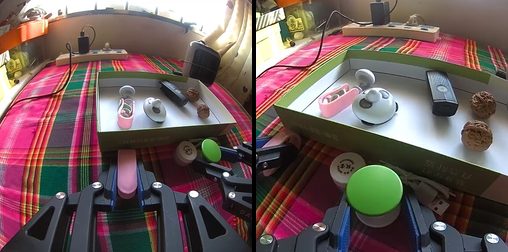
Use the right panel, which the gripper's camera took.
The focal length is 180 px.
Q: Could you tell me whether the green-capped jar at x=375, y=194 would fit into a gap 3 inches wide? (Y/N)
A: Y
Q: How far is the green-capped jar at x=375, y=194 from me, looking through this camera? In inches, please. No need to be exact.
A: 4 inches
Q: Tell me: the black remote at x=441, y=92 or the green-walled box at x=407, y=153, which is nearer the camera?
A: the green-walled box
